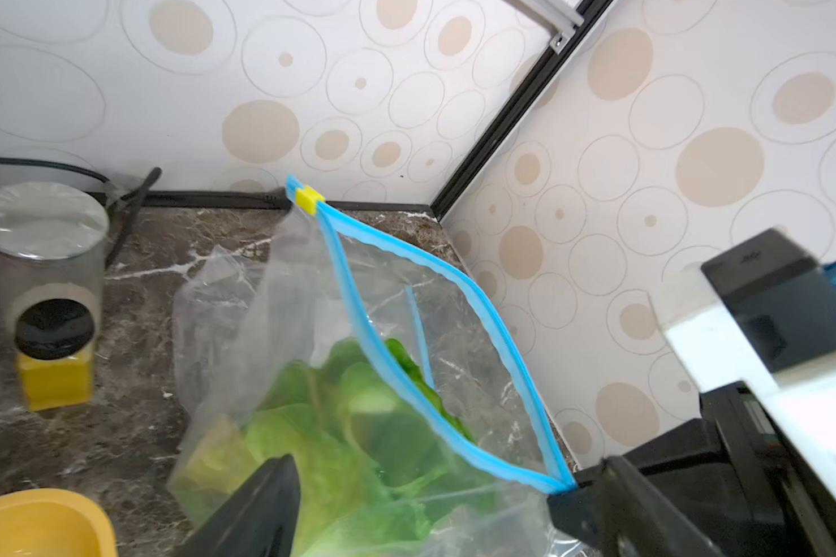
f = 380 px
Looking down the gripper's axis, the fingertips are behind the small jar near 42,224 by 7.6 inches.
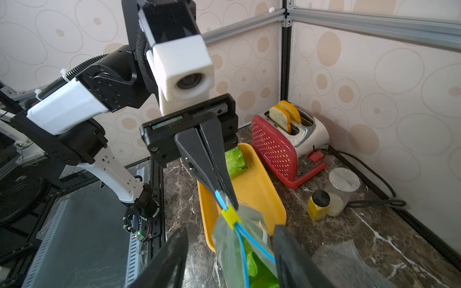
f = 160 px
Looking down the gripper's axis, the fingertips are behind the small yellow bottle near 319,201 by 10.7 inches.
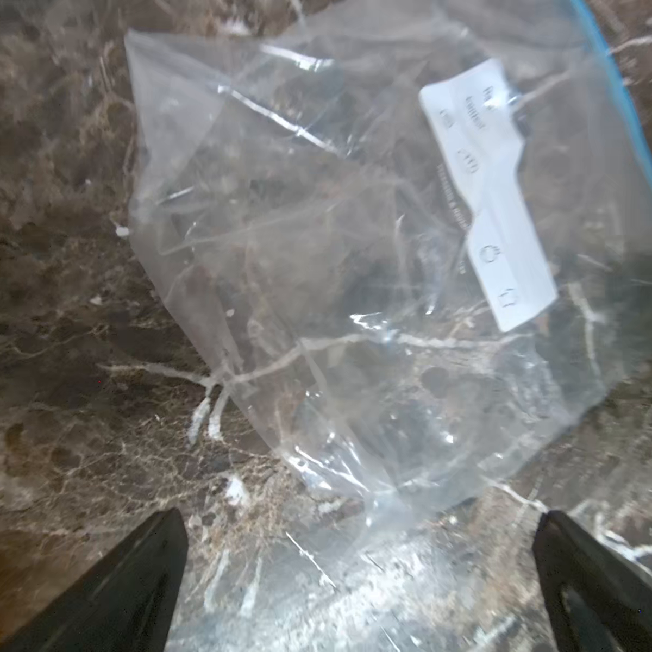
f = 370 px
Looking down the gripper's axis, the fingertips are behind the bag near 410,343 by 4.5 inches.
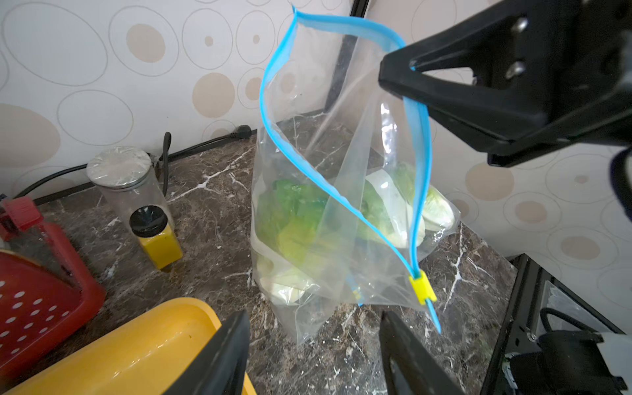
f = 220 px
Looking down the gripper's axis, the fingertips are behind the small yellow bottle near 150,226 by 7.5 inches.
